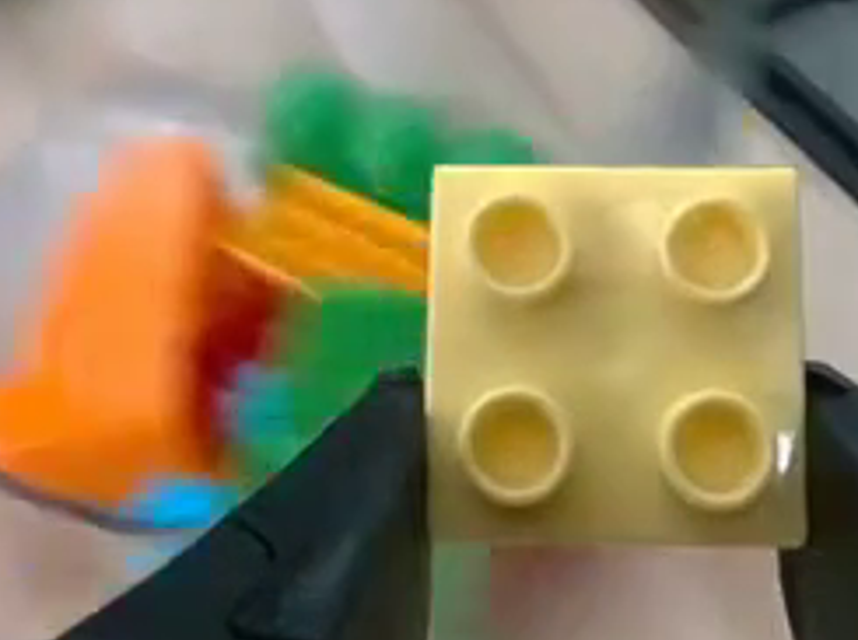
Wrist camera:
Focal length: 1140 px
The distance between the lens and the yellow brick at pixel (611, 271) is 0.093m.
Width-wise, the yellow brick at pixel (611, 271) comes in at 0.030m.
